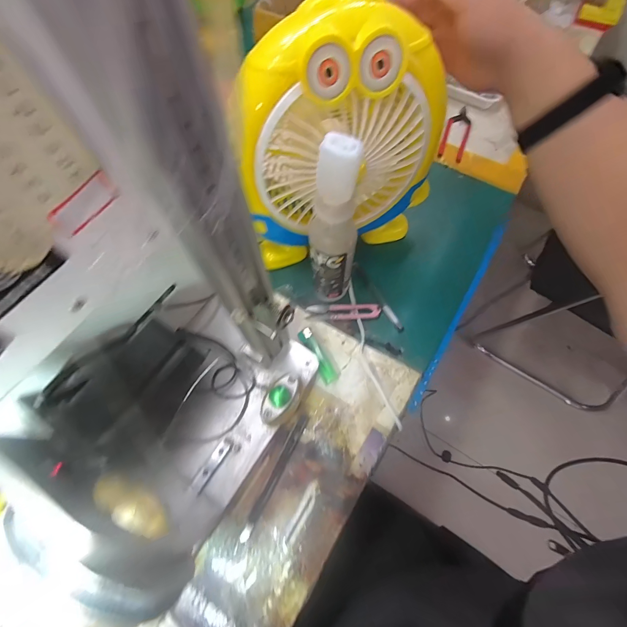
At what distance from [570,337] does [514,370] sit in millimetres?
208

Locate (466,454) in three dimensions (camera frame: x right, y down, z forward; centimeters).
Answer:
(49.8, 46.2, 99.7)

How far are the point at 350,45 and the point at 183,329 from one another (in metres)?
0.342

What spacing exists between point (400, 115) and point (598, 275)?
245 mm

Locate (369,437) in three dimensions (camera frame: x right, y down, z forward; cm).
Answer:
(6.6, 14.6, 36.3)

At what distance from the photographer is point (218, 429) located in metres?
0.357

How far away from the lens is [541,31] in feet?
0.893

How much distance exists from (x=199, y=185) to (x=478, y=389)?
3.791 feet

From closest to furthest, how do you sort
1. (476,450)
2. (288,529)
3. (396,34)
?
(396,34) < (288,529) < (476,450)

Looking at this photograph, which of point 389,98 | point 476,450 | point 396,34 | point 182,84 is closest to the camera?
point 182,84

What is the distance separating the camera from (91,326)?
0.318 meters

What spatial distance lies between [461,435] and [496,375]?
10.39 inches

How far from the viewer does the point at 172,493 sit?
12.10 inches

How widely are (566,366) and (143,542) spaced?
130.5 centimetres

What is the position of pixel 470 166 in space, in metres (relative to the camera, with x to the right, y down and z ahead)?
(0.271, -0.254, 0.537)

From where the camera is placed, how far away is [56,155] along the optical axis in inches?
6.20

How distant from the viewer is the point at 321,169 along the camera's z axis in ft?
0.838

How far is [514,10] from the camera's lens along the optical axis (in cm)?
27.5

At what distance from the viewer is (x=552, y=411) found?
1.044 meters

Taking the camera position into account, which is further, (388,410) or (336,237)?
(388,410)

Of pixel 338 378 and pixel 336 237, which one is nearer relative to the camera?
pixel 336 237

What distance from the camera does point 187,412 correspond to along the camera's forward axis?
0.365 m
